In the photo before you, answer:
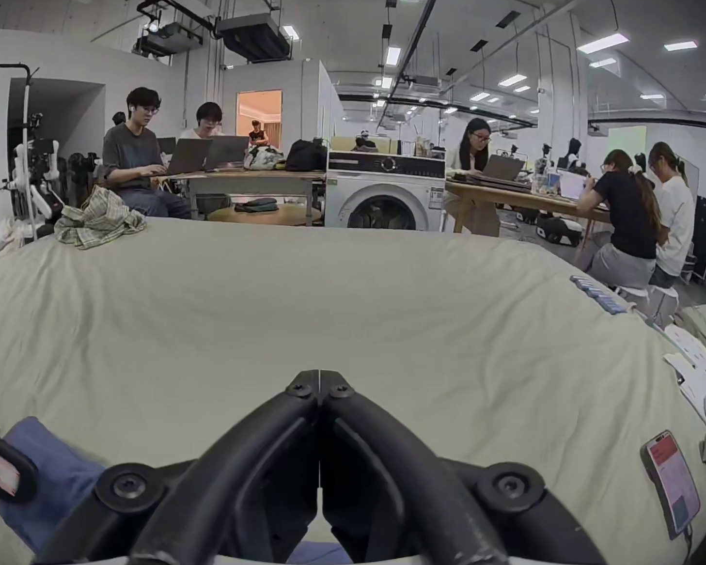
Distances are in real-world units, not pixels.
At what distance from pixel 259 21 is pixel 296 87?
1.824 m

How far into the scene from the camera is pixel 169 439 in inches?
7.65

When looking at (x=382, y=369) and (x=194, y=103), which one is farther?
(x=194, y=103)

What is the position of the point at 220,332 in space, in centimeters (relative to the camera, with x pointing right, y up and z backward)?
(-18.3, -7.4, -35.4)

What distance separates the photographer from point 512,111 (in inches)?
238.85

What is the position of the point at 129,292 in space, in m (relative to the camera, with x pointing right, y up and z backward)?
(-0.411, -0.031, -0.399)

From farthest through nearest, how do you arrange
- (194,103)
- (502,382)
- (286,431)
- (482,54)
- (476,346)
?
(482,54)
(194,103)
(476,346)
(502,382)
(286,431)

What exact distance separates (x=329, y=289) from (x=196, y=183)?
1.352 metres

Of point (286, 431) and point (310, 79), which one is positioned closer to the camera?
point (286, 431)

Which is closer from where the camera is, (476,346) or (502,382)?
(502,382)

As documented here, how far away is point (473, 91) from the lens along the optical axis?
6.298 metres

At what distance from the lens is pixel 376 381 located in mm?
310

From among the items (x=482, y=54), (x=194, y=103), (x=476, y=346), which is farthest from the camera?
(x=482, y=54)

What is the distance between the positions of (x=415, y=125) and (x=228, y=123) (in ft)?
16.298

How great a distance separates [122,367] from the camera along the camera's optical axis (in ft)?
0.820

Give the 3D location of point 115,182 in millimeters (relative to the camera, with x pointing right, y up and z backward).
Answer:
(-1423, 574, -1154)

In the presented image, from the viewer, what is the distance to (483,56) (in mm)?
5607

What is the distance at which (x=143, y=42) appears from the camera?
273.2 centimetres

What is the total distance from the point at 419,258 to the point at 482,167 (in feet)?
5.369

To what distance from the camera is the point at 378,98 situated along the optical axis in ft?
21.228

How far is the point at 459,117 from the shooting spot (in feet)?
21.487

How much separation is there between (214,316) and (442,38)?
8979 mm

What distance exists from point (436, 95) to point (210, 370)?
8.711m
